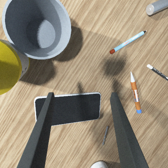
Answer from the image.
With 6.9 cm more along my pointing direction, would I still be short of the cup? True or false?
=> True
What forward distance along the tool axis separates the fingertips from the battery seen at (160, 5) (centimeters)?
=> 20.5 cm
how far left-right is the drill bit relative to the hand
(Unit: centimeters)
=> 6.0 cm to the right
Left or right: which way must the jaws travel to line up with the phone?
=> Left
